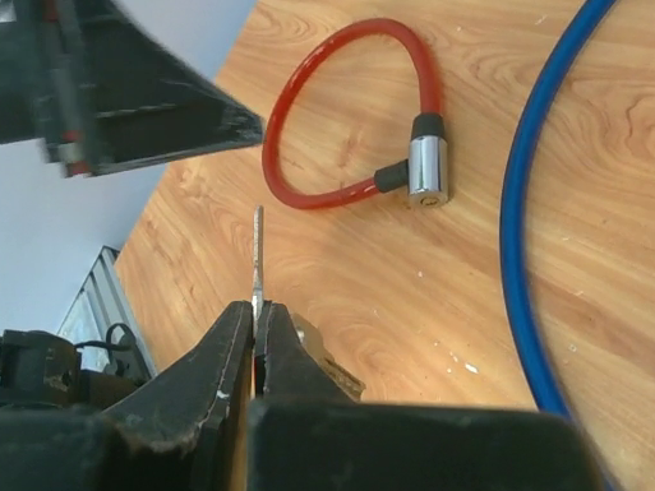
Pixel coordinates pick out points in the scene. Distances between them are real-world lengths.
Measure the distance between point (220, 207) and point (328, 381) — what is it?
1.614ft

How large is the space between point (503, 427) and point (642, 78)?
316mm

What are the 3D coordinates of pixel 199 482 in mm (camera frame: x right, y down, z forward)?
(-13, 24, 54)

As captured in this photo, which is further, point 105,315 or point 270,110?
point 105,315

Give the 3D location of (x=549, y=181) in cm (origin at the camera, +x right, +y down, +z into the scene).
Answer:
(12.0, -3.5, 31.2)

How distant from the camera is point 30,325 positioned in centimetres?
76.0

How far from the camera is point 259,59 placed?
2.013 feet

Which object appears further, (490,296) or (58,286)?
(58,286)

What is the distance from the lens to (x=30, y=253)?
0.716 metres

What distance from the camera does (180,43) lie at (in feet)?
2.280

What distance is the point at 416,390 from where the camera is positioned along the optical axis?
324 millimetres

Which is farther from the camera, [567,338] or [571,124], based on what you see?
[571,124]

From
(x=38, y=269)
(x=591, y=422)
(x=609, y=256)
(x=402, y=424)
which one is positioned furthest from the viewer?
(x=38, y=269)

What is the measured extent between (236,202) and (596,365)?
36.7 cm

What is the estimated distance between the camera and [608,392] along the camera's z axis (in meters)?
0.255

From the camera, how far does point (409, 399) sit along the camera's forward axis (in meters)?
0.325

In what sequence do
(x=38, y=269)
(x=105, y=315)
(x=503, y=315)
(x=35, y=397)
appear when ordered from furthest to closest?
(x=38, y=269) → (x=105, y=315) → (x=35, y=397) → (x=503, y=315)

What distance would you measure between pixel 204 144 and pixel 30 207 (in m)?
0.553

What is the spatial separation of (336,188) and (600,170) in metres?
0.198

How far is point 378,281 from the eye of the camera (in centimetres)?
37.4

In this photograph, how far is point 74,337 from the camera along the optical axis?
731 millimetres

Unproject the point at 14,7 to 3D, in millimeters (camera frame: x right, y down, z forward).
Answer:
(-133, -102, 219)

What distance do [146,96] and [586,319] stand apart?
22.9 centimetres
